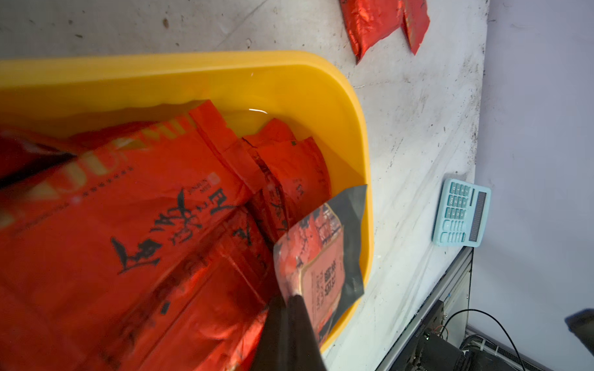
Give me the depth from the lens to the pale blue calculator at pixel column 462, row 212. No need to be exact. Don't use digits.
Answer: seventeen inches
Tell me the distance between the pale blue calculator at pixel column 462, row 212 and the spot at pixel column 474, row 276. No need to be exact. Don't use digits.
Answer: thirteen inches
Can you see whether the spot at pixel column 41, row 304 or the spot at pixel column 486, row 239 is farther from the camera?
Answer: the spot at pixel column 486, row 239
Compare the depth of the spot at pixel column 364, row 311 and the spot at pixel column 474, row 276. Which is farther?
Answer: the spot at pixel column 474, row 276
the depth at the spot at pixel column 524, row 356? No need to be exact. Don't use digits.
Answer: twenty-four inches
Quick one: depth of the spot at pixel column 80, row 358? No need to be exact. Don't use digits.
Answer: three inches
